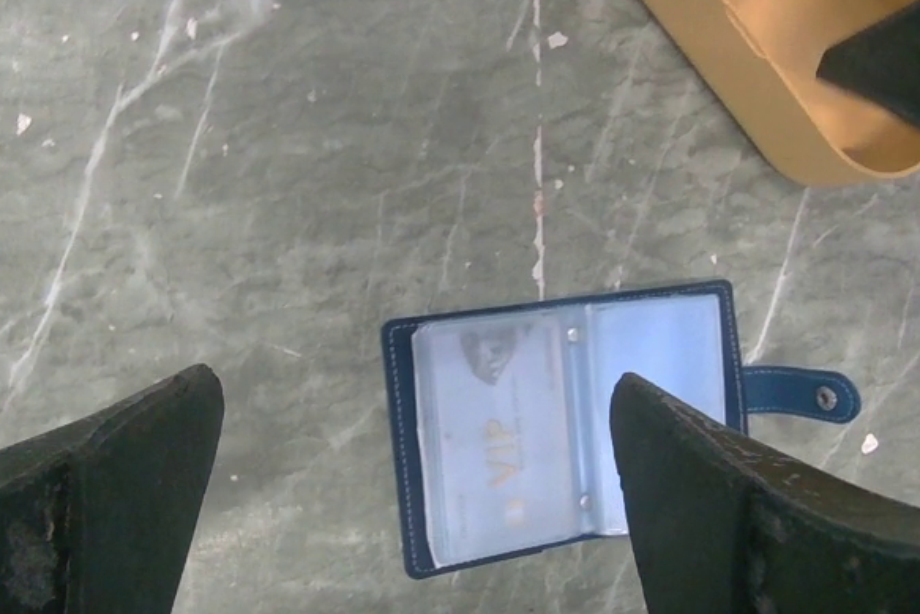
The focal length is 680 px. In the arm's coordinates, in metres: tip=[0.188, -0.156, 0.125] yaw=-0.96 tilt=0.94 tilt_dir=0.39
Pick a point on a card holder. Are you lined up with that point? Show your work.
Card holder: at (505, 373)
Spot straight below the gripper: (336, 353)
Gap right in the image ≈ 0.064 m
Gap up in the image ≈ -0.007 m
Image right, in the arm's axes = (cos(yaw), sin(yaw)) = (cos(-0.96), sin(-0.96)) = (0.574, -0.819)
Image up, in the arm's axes = (-sin(yaw), cos(yaw)) = (0.819, 0.574)
Move = gap right × image right + gap up × image up = 0.064 × (0.574, -0.819) + (-0.007) × (0.819, 0.574) = (0.031, -0.056) m
Target = tip + move = (0.188, -0.156) + (0.031, -0.056) = (0.219, -0.212) m
Distance to move = √(0.031² + (-0.056)²) = 0.064 m
Lined up (within 0.02 m)? 0.064 ≥ 0.02, so no
